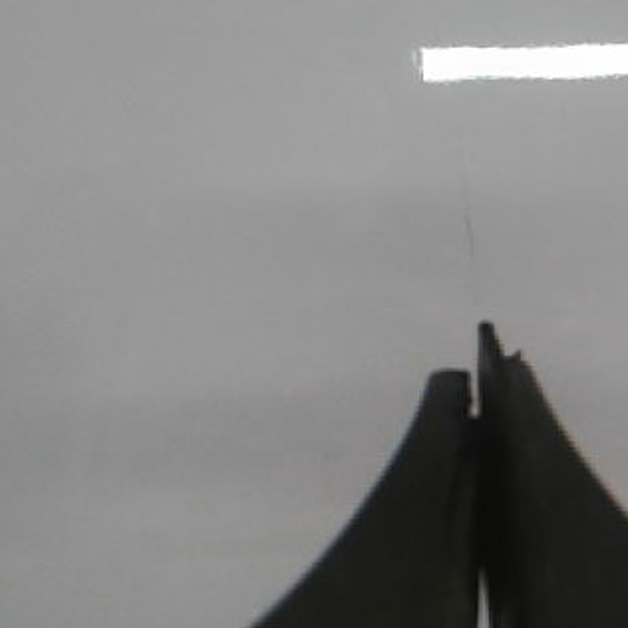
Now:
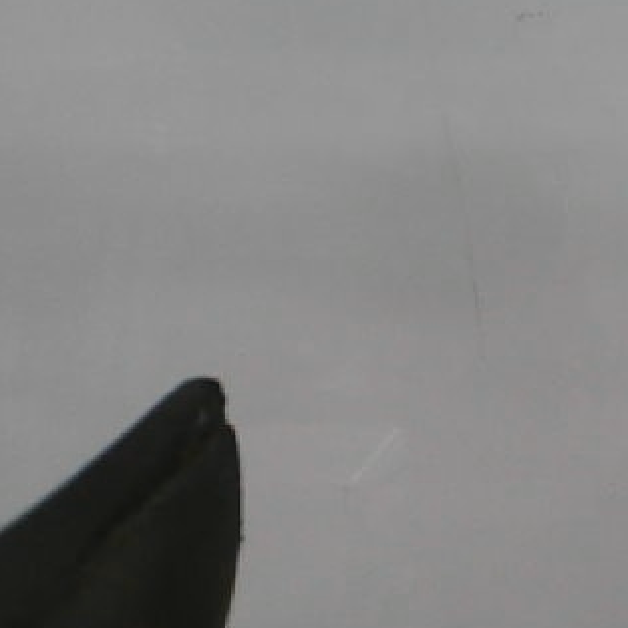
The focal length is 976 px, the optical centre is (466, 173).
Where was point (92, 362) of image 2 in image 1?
[55, 314]
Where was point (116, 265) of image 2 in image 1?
[88, 203]
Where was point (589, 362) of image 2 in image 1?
[591, 308]
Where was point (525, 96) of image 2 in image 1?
[518, 15]
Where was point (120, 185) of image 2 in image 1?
[97, 115]
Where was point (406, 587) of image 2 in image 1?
hidden
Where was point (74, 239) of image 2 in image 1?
[46, 174]
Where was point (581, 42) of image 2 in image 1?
out of view
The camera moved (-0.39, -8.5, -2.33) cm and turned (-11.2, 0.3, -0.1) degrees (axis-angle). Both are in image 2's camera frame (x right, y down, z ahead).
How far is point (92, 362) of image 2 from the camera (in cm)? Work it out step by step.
In image 1: (55, 314)
Lens distortion: small
Corrected for the turn = (55, 314) rotated by (11.2, -0.3, 0.1) degrees = (53, 122)
Disparity in y = 122 - 362 = -240 px
Pixels from centre = 122 - 173 = -51 px
Depth = (focal length * move down - pixels from centre * move ahead) / disparity = (976 * (-8.5) - (-51) * (-2.33)) / (-240) = (-8296 - 118.83) / (-240) = -8414.83 / (-240) = 35.1 cm
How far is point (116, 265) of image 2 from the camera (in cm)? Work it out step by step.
In image 1: (88, 203)
Lens distortion: small
Corrected for the turn = (88, 203) rotated by (11.2, -0.3, 0.1) degrees = (77, 10)
Disparity in y = 10 - 265 = -255 px
Pixels from centre = 10 - 173 = -163 px
Depth = (focal length * move down - pixels from centre * move ahead) / disparity = (976 * (-8.5) - (-163) * (-2.33)) / (-255) = (-8296 - 379.79) / (-255) = -8675.79 / (-255) = 34.0 cm
